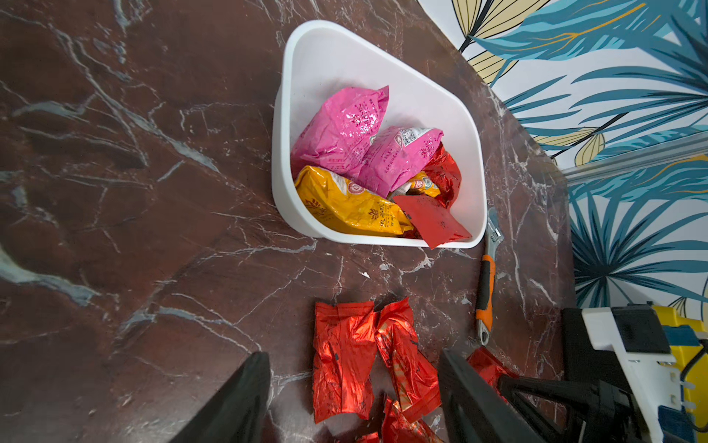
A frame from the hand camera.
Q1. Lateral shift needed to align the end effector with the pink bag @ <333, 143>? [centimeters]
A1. left: 1.5

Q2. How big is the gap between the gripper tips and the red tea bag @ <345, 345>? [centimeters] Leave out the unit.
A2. 12.0

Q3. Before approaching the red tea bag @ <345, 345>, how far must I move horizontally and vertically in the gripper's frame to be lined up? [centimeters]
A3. left: 0.7 and down: 9.1

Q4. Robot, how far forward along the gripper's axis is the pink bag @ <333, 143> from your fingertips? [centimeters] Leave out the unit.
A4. 13.4

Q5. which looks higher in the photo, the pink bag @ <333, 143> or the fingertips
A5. the pink bag @ <333, 143>

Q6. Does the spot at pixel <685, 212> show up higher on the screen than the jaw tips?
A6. yes

